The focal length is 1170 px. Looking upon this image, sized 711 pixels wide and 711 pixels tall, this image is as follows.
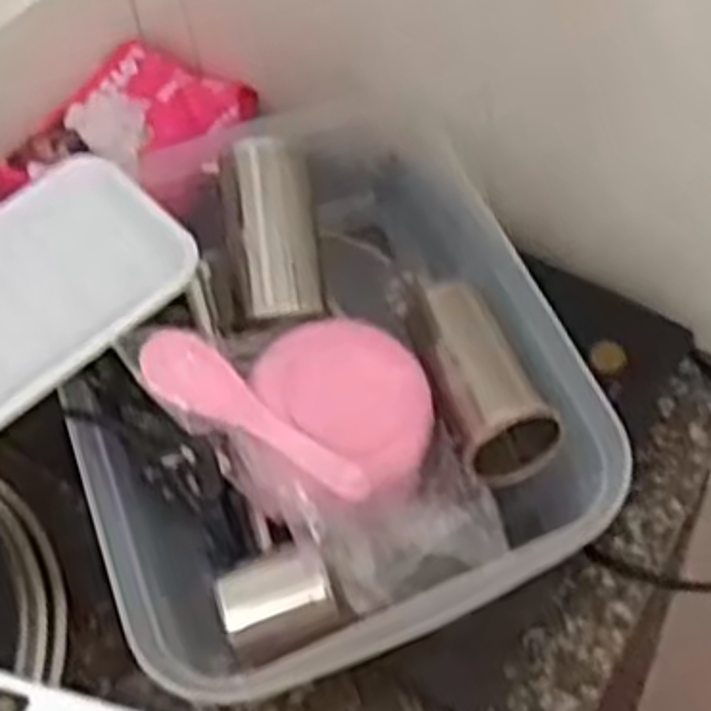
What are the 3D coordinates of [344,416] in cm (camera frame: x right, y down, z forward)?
(-0.5, 3.3, 66.0)

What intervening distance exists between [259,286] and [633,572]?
28.9 cm

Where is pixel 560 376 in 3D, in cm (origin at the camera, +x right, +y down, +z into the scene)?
(11.4, 1.2, 65.2)

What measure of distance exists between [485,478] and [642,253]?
0.820 ft

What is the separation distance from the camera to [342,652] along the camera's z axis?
623 millimetres

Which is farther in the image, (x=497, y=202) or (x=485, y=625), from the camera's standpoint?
(x=497, y=202)

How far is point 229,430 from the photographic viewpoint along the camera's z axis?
63.1 centimetres

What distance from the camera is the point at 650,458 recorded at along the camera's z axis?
30.30 inches

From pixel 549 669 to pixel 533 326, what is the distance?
7.90 inches

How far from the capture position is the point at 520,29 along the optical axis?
27.69 inches

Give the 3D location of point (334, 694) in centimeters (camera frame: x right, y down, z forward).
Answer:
(-1.0, 19.1, 70.2)

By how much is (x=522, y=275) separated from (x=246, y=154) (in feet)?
0.577

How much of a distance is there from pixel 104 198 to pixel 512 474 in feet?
0.926

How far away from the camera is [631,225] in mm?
820

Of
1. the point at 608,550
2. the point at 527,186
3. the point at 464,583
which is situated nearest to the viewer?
the point at 464,583

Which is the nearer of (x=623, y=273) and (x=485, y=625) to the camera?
(x=485, y=625)

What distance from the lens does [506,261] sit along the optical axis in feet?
2.283

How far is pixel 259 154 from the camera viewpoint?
685 mm

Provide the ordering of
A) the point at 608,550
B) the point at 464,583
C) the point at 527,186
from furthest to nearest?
the point at 527,186 > the point at 608,550 > the point at 464,583

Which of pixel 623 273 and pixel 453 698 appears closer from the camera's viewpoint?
pixel 453 698

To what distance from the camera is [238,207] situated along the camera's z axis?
27.41 inches

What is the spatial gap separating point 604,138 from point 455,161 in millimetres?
110

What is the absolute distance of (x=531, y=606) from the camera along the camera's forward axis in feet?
2.314
